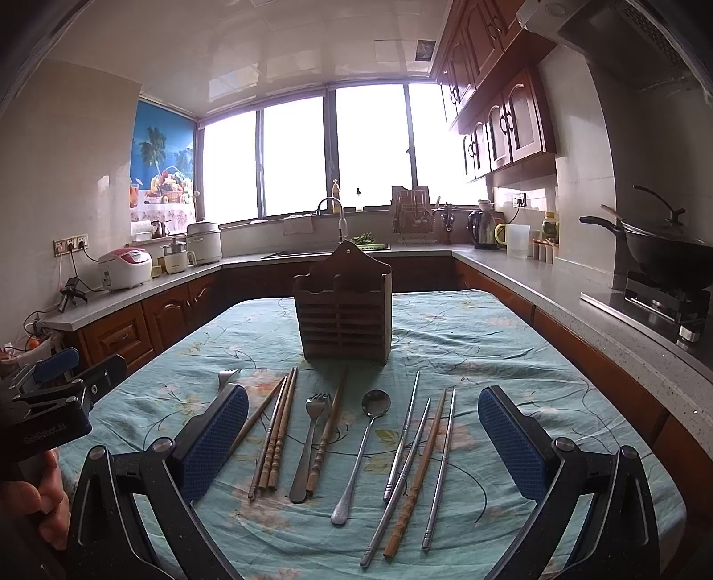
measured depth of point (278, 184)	210.8 cm.
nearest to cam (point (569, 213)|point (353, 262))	Point (353, 262).
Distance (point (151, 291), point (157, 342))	23.9 cm.
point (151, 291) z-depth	99.0 cm.
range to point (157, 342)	101.9 cm.
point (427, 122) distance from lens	184.0 cm.
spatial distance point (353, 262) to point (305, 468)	32.1 cm.
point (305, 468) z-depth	22.3 cm.
